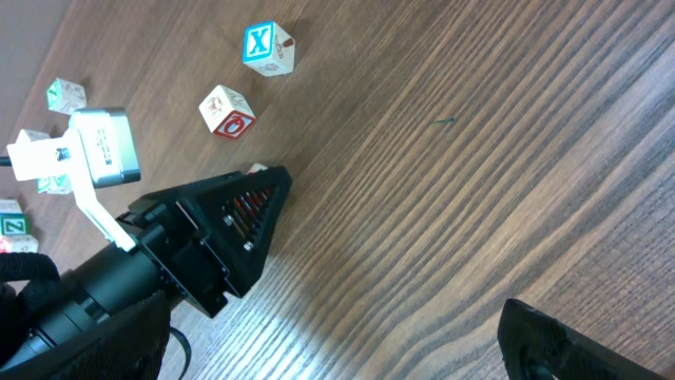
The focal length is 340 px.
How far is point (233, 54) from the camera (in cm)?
31.9
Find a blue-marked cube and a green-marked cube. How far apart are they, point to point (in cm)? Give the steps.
Blue-marked cube: pixel (268, 41), depth ~ 26.1 cm
Green-marked cube: pixel (19, 223), depth ~ 46.6 cm
Offset across the image ~ 41.5 cm
Depth offset = 46.6 - 26.1 = 20.5 cm
Distance = sqrt(offset across the image**2 + depth offset**2) = sqrt(41.5**2 + 20.5**2) = 46.3 cm
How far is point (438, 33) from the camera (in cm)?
23.2
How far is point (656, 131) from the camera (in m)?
0.176
